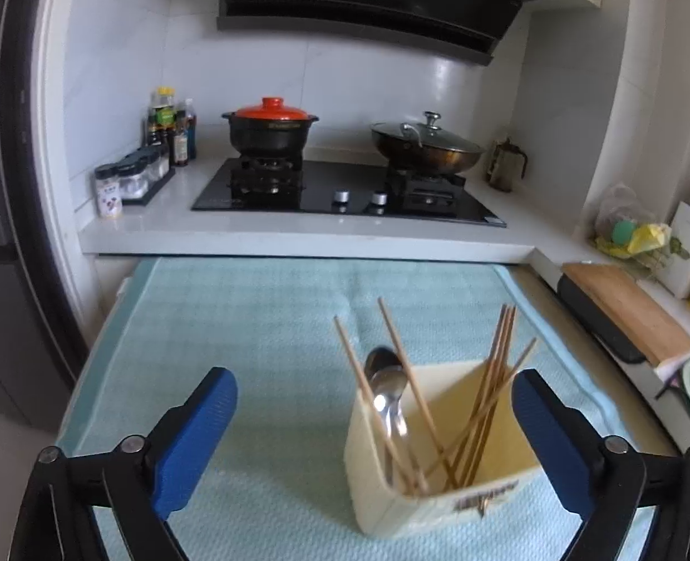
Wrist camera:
Is the camera closer to the surface at x=462, y=486 than to the surface at x=148, y=131? True or false?
True.

Work out how far the surface at x=308, y=541 is from the camera's viewpoint.
260 millimeters.

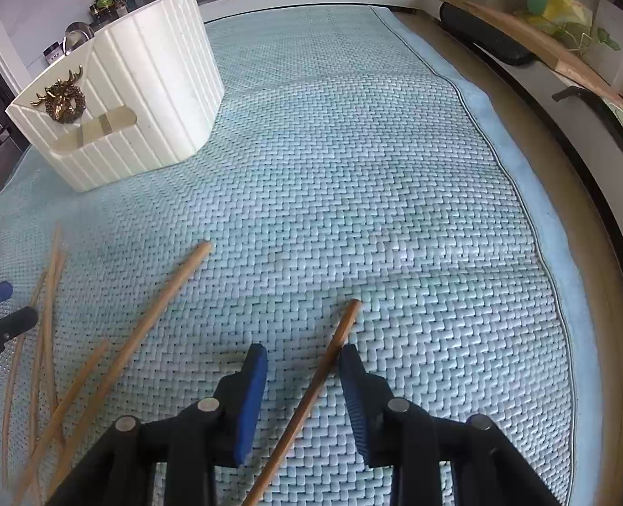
Is the camera closer to the surface at x=134, y=291 than to the surface at x=155, y=149? True or false?
True.

Work out how far the surface at x=409, y=412 is from the camera's viewpoint.
68 millimeters.

